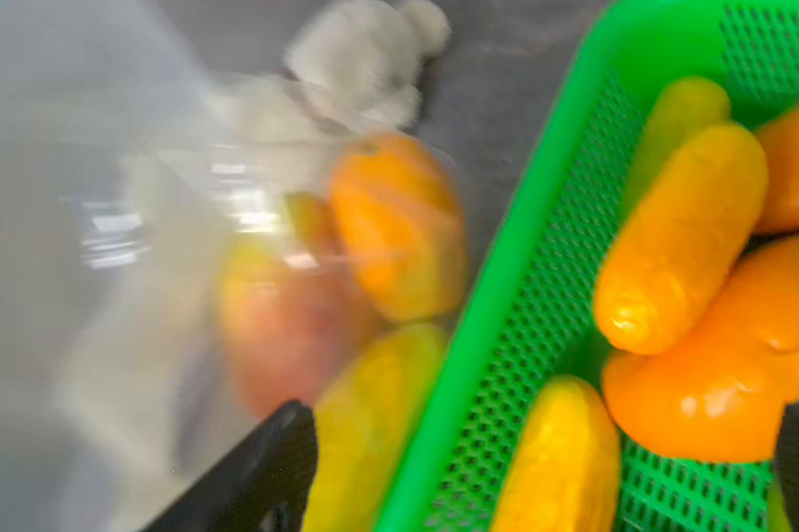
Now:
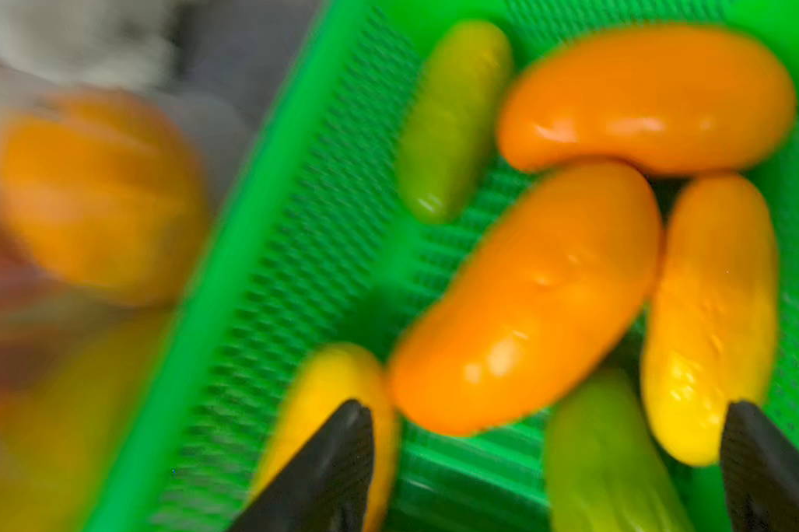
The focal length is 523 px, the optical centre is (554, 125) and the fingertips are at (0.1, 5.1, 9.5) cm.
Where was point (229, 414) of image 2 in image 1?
[487, 423]
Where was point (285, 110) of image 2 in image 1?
[537, 159]
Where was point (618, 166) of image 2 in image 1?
out of view
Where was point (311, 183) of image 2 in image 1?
[556, 225]
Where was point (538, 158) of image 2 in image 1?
[766, 221]
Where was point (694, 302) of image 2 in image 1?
out of view
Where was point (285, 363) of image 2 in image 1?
[525, 386]
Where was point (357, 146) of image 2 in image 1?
[590, 194]
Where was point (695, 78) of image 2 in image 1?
out of view
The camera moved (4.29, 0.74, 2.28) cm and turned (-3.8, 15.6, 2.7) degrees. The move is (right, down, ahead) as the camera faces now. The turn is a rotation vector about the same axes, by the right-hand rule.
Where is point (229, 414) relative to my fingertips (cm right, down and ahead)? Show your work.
In image 1: (487, 423)
Lens distortion: small
Without the rotation = (487, 423) rotated by (3.8, -15.6, -2.7) degrees = (353, 404)
Disparity in x = 353 − 229 = 124 px
Pixels from centre = 353 − 554 = -201 px
Depth = (focal length × move right − pixels from centre × move ahead) ÷ disparity = (523 × 4.29 − (-201) × 2.28) ÷ 124 = (2243.67 − (-458.28)) ÷ 124 = 2701.95 ÷ 124 = 21.8 cm
Right of the camera ≈ -13.5 cm
Down from the camera ≈ 11.2 cm
From the fingertips = (right, down, depth) − fingertips = (-13.5, 11.2, 21.8) − (0.1, 5.1, 9.5) = (-13.6, 6.1, 12.3) cm
Between the fingers? no
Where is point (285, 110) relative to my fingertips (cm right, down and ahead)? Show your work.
In image 1: (537, 159)
Lens distortion: small
Without the rotation = (537, 159) rotated by (3.8, -15.6, -2.7) degrees = (391, 129)
Disparity in x = 391 − 285 = 106 px
Pixels from centre = 391 − 554 = -163 px
Depth = (focal length × move right − pixels from centre × move ahead) ÷ disparity = (523 × 4.29 − (-163) × 2.28) ÷ 106 = (2243.67 − (-371.64)) ÷ 106 = 2615.31 ÷ 106 = 24.7 cm
Right of the camera = (x − centre x) × depth ÷ focal length = (285 − 554) × 24.7 ÷ 523 = -12.7 cm
Down from the camera = (y − centre y) × depth ÷ focal length = (110 − 125) × 24.7 ÷ 523 = -0.7 cm
From the fingertips = (right, down, depth) − fingertips = (-12.7, -0.7, 24.7) − (0.1, 5.1, 9.5) = (-12.8, -5.8, 15.2) cm
Between the fingers? no
